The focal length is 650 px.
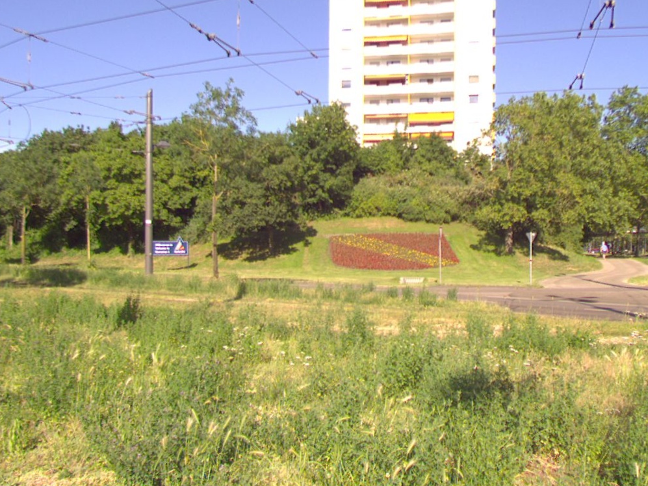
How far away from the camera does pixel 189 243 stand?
54.9 m

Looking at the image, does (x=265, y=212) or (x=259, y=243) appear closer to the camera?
(x=265, y=212)

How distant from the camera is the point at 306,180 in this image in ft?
173

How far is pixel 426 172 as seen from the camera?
58038mm

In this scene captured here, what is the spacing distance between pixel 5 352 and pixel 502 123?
43.7 metres

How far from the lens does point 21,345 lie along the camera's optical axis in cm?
775

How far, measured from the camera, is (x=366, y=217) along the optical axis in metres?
54.1

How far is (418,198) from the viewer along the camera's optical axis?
53611 millimetres

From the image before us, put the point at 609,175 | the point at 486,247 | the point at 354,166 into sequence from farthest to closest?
the point at 609,175, the point at 354,166, the point at 486,247

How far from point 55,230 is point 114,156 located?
2474 centimetres

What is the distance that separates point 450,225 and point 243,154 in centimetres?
2938

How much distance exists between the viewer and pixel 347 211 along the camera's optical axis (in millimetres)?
54159

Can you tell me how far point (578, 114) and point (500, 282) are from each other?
43.4m

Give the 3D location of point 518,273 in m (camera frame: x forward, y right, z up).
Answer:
(43.06, 13.19, -2.02)

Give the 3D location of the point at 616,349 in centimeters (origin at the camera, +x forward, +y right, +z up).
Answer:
(951, 440, -155)

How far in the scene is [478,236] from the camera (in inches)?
2000

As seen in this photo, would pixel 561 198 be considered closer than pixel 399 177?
Yes

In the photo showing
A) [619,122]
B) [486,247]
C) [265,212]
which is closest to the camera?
[265,212]

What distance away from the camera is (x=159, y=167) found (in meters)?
55.4

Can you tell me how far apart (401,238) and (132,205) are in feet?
70.1

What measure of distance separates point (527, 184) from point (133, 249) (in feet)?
110

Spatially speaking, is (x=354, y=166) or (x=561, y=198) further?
(x=354, y=166)

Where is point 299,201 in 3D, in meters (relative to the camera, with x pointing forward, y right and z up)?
(54.74, -1.98, 3.42)
